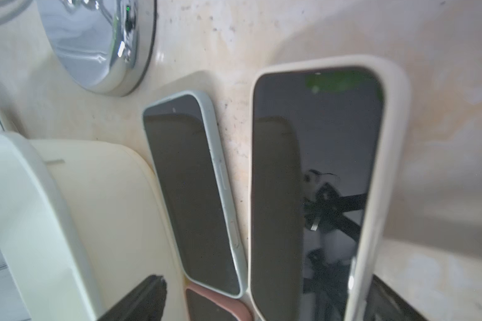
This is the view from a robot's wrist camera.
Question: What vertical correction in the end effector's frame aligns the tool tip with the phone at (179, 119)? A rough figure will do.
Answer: 0.04 m up

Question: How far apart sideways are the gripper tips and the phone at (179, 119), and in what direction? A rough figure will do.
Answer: 0.06 m left

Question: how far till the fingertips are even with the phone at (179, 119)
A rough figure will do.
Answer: approx. 0.08 m

